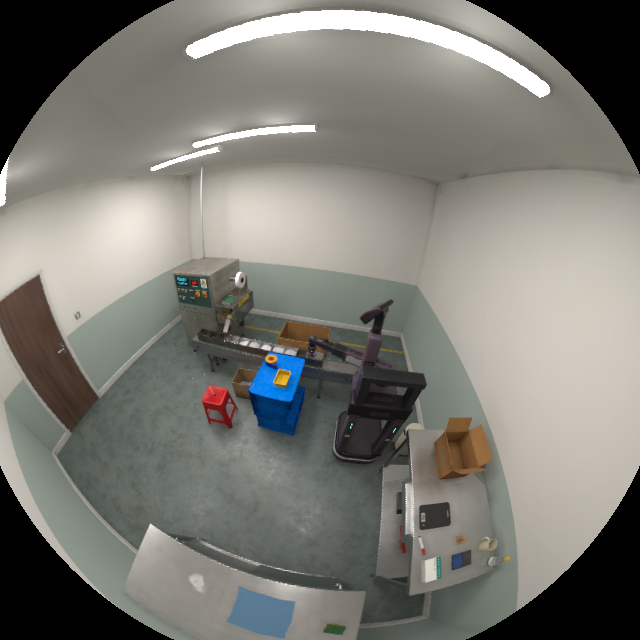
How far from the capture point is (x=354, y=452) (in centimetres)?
172.9

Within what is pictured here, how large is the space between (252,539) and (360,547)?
0.943 m

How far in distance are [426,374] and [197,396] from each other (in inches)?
119.16

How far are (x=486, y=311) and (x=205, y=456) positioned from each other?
10.009 feet

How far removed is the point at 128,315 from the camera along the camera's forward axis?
2.413m

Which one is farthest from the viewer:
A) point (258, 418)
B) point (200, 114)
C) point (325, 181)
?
point (325, 181)

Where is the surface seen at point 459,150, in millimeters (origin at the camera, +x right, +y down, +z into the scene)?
(1081, -1313, 1008)

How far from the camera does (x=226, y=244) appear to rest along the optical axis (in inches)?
141.49

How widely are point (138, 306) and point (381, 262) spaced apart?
4.170 metres

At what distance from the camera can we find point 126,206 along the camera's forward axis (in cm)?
186.5

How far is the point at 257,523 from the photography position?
1203 millimetres

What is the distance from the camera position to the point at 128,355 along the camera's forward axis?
2457 millimetres

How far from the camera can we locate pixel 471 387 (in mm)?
1449

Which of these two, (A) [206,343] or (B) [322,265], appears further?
(B) [322,265]

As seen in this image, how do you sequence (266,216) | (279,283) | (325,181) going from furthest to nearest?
(279,283)
(266,216)
(325,181)

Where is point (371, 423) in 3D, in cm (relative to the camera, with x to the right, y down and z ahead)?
(54.8, 110.1, 202.8)

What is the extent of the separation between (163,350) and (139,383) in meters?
0.811

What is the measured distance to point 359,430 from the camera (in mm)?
1949

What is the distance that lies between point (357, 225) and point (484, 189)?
80.32 inches

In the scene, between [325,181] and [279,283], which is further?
[279,283]

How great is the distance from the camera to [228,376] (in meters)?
2.740

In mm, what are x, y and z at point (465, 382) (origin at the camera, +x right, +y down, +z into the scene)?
(1329, 571, 1562)
